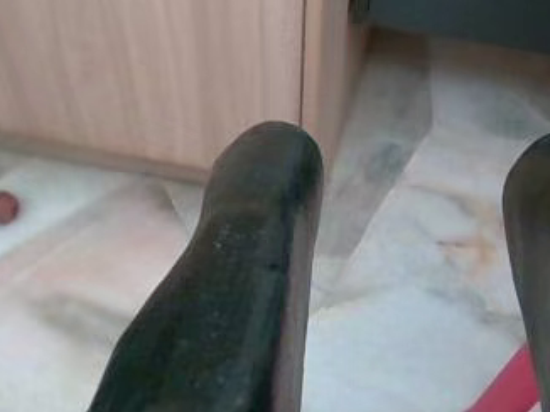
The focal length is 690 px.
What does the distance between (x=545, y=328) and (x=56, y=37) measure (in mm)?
738

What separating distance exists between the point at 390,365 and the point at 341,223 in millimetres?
209

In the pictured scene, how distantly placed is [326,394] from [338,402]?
0.015m

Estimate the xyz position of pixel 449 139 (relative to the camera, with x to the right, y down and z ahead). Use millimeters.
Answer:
(266, -100, 1013)

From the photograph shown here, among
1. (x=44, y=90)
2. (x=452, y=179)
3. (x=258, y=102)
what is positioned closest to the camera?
(x=258, y=102)

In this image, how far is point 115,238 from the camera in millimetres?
885

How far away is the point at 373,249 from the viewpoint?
874 mm

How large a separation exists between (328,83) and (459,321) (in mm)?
318

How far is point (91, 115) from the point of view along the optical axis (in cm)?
82.2

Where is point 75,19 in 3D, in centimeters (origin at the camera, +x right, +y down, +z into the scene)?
(-20.3, -19.2, 72.0)

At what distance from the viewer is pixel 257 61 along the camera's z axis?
0.695 meters

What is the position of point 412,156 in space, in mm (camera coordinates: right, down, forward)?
(202, -73, 987)

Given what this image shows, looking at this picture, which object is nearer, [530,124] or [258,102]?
[258,102]

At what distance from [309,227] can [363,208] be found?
0.832 metres

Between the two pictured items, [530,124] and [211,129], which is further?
[530,124]

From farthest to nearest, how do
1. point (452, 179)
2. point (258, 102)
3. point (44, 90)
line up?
1. point (452, 179)
2. point (44, 90)
3. point (258, 102)

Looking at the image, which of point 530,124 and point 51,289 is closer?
point 51,289

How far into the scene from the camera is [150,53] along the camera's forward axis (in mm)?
727

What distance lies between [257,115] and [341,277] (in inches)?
9.09

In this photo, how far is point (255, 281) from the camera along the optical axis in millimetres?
67

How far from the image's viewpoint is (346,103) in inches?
37.45

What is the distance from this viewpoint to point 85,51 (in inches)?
29.52

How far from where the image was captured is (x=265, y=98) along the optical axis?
0.731 metres
